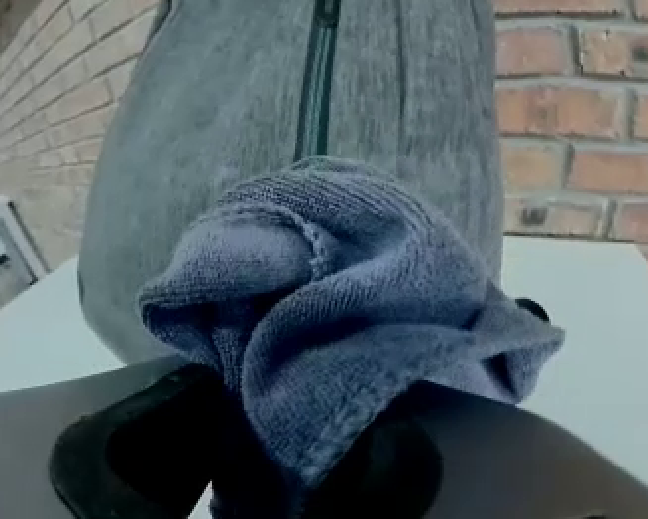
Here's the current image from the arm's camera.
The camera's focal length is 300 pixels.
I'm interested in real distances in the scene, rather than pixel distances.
[INFO] Euclidean point (510, 84)–point (514, 70): 14 mm
[INFO] point (514, 70) depth estimate: 245 mm
[INFO] estimated depth of point (86, 395): 60 mm
